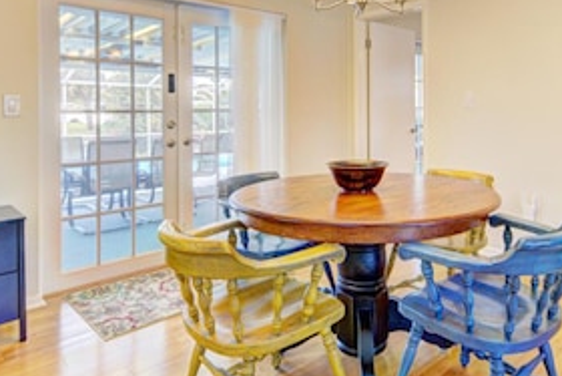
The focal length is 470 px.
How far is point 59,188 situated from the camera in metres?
3.31

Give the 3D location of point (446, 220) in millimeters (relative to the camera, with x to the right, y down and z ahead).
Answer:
(585, 101, 1592)

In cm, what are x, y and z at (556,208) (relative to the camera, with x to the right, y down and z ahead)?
(195, 13, 309)

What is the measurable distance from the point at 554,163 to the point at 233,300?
8.41ft

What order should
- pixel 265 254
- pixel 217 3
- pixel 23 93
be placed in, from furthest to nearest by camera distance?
pixel 217 3 → pixel 23 93 → pixel 265 254

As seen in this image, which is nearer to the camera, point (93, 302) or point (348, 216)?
point (348, 216)

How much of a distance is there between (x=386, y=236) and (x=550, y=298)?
0.57 m

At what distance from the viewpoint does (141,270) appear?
3.73 metres

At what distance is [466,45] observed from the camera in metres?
3.46

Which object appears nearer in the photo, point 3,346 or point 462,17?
point 3,346

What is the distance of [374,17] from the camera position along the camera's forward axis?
422cm

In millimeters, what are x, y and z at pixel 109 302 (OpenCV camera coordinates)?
(-971, 629, 3206)

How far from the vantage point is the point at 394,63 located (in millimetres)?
4675

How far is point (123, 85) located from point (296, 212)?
2.15 m

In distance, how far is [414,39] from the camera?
4.89 metres

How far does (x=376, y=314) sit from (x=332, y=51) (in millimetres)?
2868

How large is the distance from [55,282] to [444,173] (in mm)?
2524

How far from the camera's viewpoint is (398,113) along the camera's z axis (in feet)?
15.7

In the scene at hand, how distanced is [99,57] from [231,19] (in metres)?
1.06

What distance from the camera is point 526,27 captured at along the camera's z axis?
9.93ft

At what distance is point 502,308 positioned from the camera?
1.66m

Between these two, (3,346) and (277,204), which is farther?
(3,346)

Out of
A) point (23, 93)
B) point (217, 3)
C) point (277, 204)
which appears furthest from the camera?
point (217, 3)
